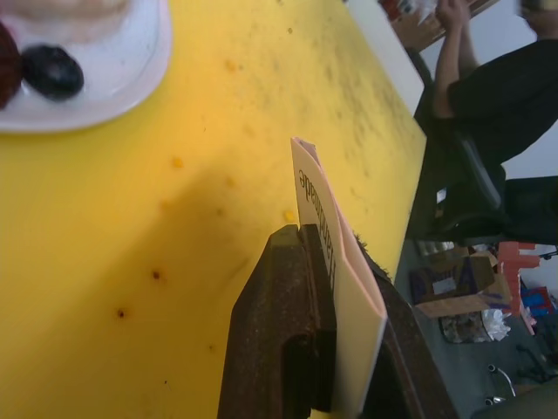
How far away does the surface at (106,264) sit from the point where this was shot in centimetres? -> 9.1 centimetres
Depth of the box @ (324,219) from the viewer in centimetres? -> 7.7 centimetres
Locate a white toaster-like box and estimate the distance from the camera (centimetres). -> I can't tell, because I don't see any white toaster-like box.
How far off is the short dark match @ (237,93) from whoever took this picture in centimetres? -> This photo doesn't show any short dark match.
